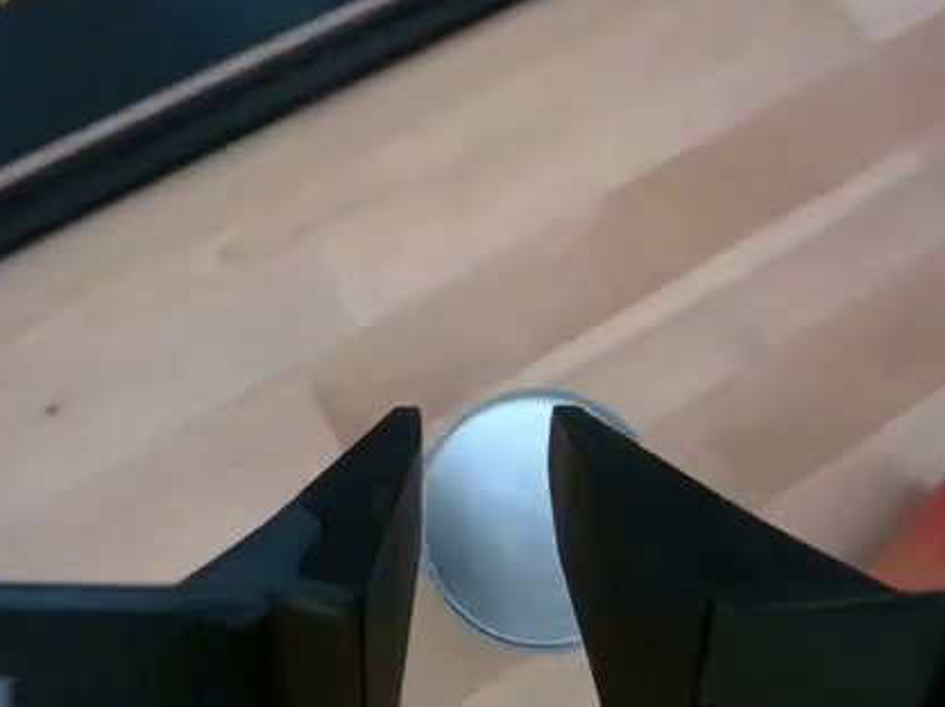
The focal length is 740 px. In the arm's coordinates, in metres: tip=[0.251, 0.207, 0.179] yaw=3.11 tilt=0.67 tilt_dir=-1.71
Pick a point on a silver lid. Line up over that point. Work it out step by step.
Silver lid: at (490, 549)
Spot straight below the gripper: (404, 504)
Error right in the image: about 0.016 m
Error up in the image: about -0.017 m
Image right, in the arm's axes = (cos(yaw), sin(yaw)) = (cos(3.11), sin(3.11)) = (-1.000, 0.032)
Image up, in the arm's axes = (-sin(yaw), cos(yaw)) = (-0.032, -1.000)
Move = error right * image right + error up * image up = 0.016 * (-1.000, 0.032) + (-0.017) * (-0.032, -1.000) = (-0.015, 0.018) m
New position = tip + move = (0.251, 0.207) + (-0.015, 0.018) = (0.236, 0.225) m
Length of the move = sqrt((-0.015)^2 + 0.018^2) = 0.023 m
Lined up before the move (within 0.02 m)? 0.023 >= 0.02, so no
